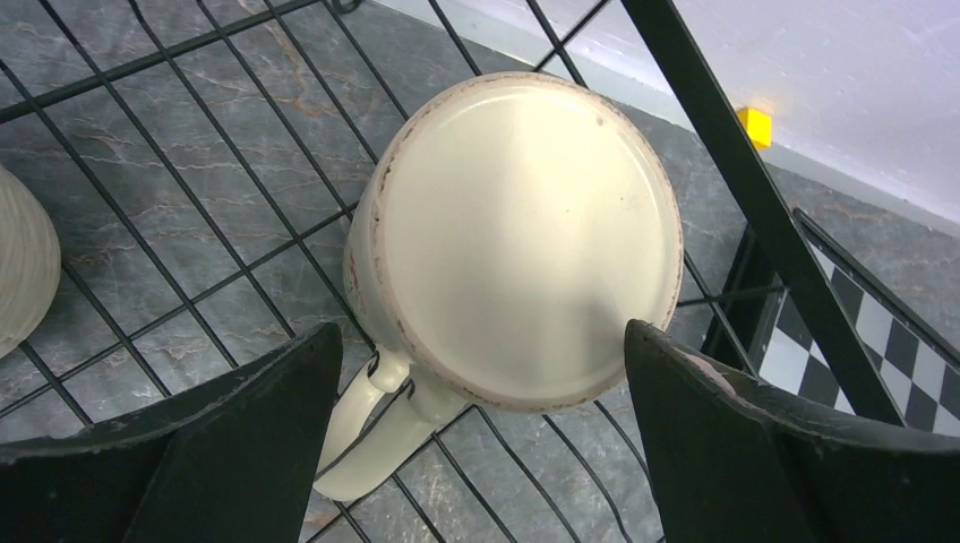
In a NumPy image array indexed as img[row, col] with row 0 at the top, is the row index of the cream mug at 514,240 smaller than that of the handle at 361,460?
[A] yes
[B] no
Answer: A
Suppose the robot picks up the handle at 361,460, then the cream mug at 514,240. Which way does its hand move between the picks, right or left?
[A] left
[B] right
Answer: B
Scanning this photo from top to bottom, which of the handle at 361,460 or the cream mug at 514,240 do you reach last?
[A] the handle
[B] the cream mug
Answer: A
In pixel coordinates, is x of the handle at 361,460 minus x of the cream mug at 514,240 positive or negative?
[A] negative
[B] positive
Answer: A
